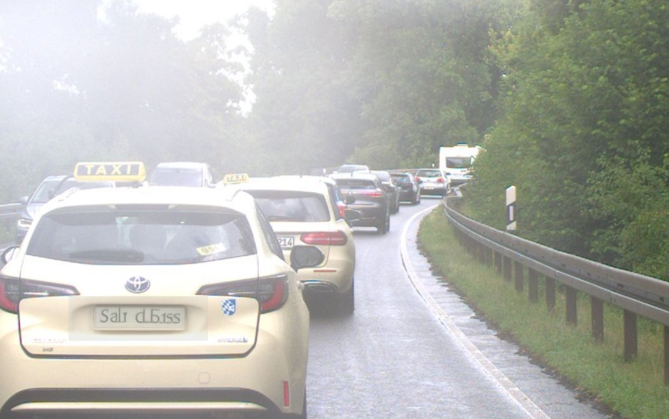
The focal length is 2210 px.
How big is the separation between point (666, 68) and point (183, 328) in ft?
63.3

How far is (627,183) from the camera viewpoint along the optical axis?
86.4 feet

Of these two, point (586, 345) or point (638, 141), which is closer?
point (586, 345)

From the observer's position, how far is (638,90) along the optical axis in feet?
94.2

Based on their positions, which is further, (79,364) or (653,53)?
(653,53)

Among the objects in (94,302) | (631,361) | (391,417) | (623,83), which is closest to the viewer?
(94,302)

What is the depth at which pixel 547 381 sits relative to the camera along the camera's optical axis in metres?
16.2

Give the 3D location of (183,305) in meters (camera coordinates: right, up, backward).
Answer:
(-0.76, -0.48, -11.06)

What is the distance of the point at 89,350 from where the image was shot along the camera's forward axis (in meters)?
11.1

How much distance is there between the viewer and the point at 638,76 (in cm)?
3037

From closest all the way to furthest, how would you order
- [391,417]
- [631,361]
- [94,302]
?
[94,302]
[391,417]
[631,361]

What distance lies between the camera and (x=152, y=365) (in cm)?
1105

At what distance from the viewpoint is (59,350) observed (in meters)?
11.1

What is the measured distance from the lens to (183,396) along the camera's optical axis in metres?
11.0

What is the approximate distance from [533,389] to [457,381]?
31.9 inches

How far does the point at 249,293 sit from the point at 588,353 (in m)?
6.68

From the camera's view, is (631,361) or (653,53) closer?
(631,361)

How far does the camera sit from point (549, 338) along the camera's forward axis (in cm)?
1894

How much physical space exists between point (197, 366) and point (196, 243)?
2.12 m

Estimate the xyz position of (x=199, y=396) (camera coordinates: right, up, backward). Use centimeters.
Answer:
(-68, -93, -1107)

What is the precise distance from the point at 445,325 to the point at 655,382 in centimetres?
706

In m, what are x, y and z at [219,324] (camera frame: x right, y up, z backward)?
(-0.58, -0.57, -11.13)

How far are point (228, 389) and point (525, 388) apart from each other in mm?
5181
